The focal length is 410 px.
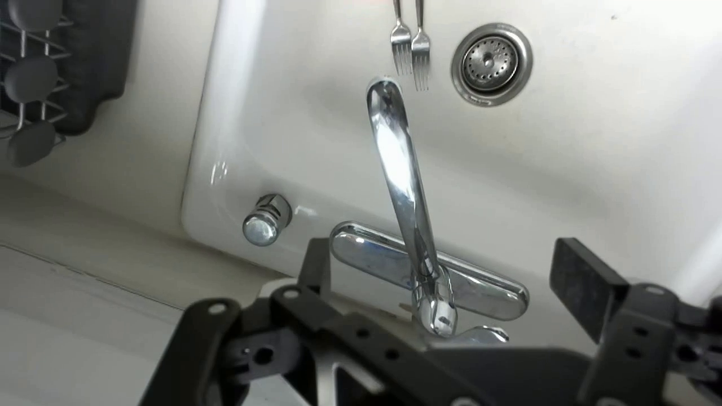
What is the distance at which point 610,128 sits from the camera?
1.977 feet

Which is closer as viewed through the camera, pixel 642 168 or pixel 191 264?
pixel 191 264

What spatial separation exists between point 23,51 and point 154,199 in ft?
0.684

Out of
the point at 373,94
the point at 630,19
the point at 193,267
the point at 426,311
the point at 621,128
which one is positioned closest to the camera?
the point at 373,94

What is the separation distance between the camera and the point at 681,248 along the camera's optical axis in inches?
19.61

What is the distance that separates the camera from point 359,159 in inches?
18.82

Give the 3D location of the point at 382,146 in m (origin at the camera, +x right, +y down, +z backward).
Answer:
(0.015, -0.045, -0.317)

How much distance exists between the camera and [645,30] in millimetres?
551

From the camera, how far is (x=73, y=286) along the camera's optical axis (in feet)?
1.478

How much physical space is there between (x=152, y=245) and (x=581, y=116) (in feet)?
2.021

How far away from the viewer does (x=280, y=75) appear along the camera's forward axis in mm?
539

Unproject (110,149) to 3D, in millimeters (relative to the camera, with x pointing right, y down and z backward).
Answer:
(-303, -67, -497)

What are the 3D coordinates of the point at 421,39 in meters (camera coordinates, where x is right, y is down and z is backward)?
(0.083, -0.235, -0.587)

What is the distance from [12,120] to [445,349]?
47.8cm

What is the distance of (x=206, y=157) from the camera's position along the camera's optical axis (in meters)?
0.485

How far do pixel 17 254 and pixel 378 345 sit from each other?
0.536 meters

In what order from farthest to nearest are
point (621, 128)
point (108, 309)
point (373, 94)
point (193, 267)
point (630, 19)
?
1. point (621, 128)
2. point (630, 19)
3. point (193, 267)
4. point (108, 309)
5. point (373, 94)

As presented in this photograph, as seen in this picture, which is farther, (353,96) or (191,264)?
(353,96)

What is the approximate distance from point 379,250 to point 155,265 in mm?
269

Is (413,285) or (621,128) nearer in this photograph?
(413,285)

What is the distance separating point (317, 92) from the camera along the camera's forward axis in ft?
2.038

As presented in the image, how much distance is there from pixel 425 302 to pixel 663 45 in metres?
0.479

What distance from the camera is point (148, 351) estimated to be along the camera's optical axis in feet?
1.352
